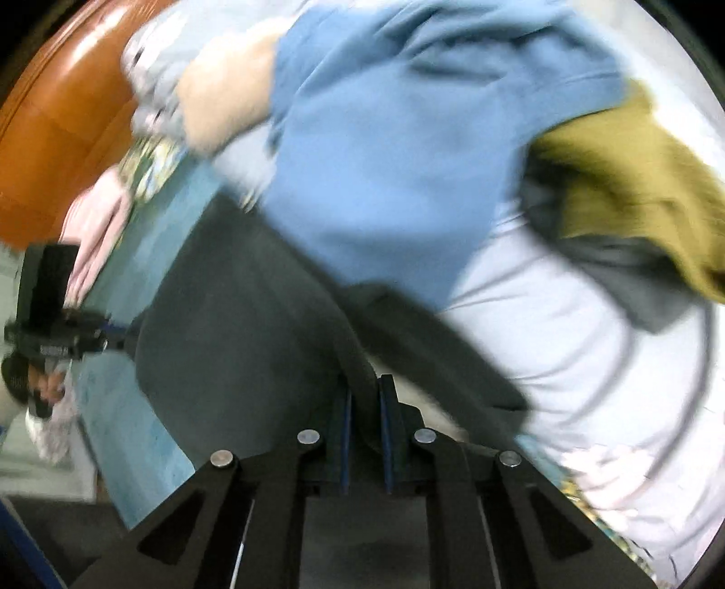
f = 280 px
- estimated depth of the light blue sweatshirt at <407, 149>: 0.111 m
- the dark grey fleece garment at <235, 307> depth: 0.172 m
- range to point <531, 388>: 0.147 m
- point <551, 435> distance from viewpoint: 0.146 m
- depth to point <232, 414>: 0.158 m
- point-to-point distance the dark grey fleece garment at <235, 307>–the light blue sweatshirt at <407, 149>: 0.141 m
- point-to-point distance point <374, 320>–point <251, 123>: 0.264 m
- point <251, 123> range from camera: 0.239 m
